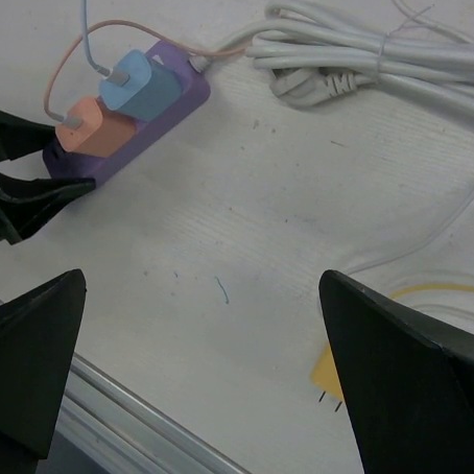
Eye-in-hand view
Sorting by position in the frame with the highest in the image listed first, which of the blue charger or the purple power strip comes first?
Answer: the blue charger
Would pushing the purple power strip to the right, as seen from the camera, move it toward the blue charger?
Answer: yes
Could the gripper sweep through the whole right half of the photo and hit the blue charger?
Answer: no
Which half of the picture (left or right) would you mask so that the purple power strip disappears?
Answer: left
